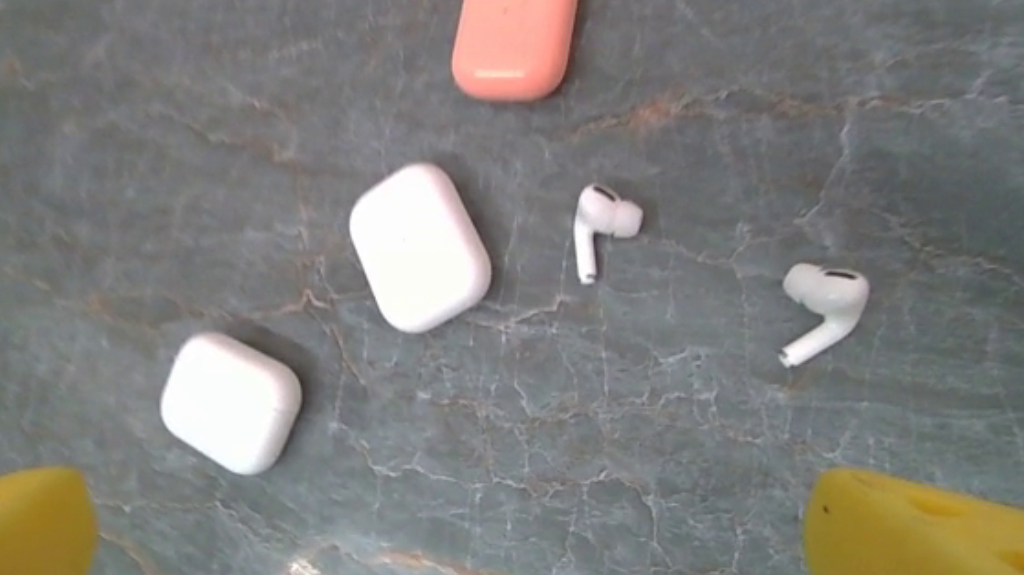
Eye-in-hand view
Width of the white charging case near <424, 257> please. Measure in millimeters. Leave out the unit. 43
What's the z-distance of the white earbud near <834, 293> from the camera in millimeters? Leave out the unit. 203
